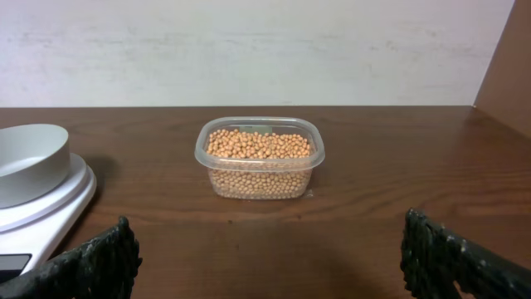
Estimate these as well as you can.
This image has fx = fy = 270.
- Do I correct left or right to get aligned with the tub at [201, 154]? Reply in plain English.
- With respect to the fingers, the tub is located on the left.
- Euclidean distance, fingertips → the beans? No need to be exact. Reply in plain English.
- Distance from the claw tips to the beans is estimated at 0.28 m.
- How far are the pincers' tips from the scale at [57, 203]? No need to be exact. Reply in plain English.
- The gap between the jaw tips and the scale is about 0.29 m.
- Distance from the jaw tips to the tub along the approach axis? No need to be exact. Reply in plain English.
- The forward distance from the fingertips along the tool axis to the tub is 0.21 m.
